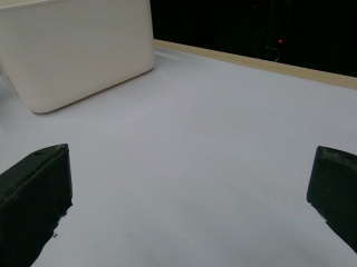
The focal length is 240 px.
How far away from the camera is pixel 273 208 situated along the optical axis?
0.202 m

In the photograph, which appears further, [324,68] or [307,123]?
[324,68]

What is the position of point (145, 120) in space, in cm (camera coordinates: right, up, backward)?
(-4.4, 1.7, -32.2)

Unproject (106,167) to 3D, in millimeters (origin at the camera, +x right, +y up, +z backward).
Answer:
(-77, -36, -254)

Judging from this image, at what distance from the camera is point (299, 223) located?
18.9cm

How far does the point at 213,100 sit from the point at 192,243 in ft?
0.709

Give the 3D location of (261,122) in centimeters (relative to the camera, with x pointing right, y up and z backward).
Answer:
(10.0, 1.4, -30.0)

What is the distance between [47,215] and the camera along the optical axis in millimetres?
72

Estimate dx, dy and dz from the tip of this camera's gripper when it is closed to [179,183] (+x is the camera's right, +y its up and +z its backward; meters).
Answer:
(-0.002, -0.040, -0.117)

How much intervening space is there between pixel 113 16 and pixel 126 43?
0.048m

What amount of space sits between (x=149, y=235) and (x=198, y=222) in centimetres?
4.1

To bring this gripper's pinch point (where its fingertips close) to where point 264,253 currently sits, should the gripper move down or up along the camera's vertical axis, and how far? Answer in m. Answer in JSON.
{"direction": "down", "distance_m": 0.077}

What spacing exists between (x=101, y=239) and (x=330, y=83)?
372 mm

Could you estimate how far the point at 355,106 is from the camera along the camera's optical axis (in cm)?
31.2

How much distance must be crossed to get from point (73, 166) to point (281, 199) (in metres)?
0.210

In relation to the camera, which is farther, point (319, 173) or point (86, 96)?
point (86, 96)

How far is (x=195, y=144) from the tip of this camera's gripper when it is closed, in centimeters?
16.3

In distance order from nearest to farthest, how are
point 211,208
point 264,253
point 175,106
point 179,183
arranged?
point 264,253 < point 211,208 < point 179,183 < point 175,106

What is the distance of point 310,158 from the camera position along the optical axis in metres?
0.243

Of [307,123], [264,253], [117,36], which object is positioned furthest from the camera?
[117,36]

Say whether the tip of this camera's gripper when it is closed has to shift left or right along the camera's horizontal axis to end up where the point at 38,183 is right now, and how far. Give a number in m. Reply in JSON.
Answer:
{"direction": "left", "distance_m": 0.043}

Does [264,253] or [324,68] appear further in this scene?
[324,68]

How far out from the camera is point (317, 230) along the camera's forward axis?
18.4 cm

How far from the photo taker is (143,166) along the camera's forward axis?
0.828ft

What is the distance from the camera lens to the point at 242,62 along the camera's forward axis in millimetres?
515

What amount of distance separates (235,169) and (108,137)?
0.157m

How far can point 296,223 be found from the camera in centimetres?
19.0
